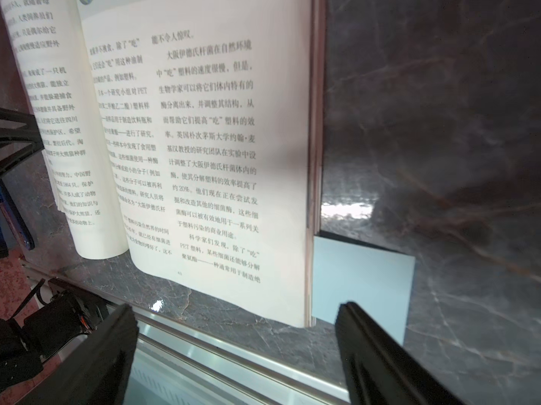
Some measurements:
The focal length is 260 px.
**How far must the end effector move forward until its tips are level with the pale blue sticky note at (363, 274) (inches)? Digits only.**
1.3

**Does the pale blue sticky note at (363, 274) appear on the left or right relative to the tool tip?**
right

